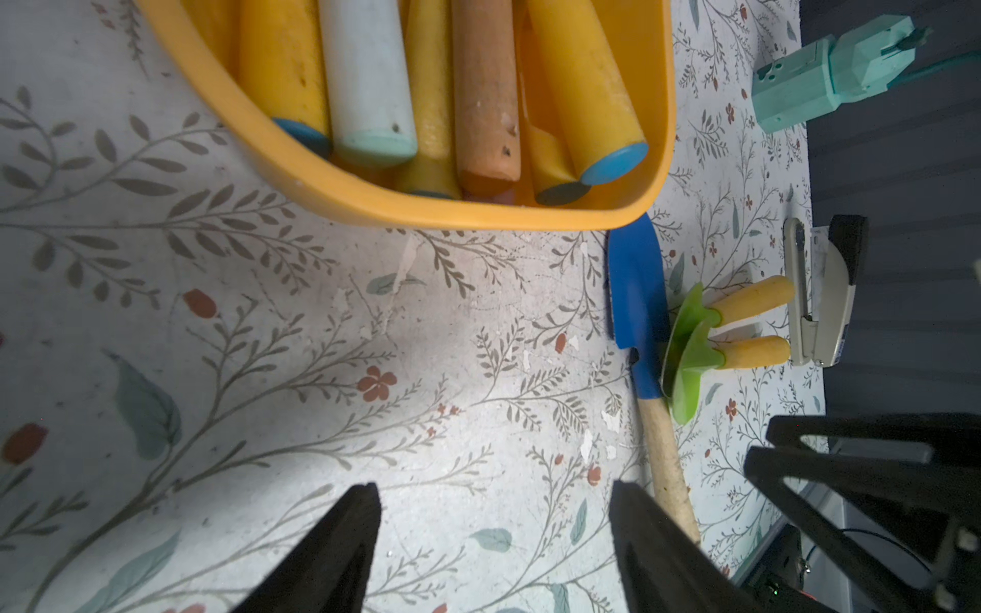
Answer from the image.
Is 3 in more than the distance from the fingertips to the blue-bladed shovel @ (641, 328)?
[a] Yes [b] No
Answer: [b]
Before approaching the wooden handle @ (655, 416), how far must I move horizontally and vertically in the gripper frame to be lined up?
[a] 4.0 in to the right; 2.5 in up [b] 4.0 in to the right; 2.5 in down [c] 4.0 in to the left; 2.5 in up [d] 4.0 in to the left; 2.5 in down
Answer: [b]
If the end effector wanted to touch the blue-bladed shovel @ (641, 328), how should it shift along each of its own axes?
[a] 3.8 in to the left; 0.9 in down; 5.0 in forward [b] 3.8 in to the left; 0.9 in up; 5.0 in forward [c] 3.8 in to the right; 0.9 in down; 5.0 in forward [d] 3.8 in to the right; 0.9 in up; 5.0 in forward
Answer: [c]
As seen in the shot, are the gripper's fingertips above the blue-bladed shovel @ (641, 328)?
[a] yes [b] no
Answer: [b]
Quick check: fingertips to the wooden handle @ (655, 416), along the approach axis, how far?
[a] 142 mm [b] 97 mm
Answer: [b]
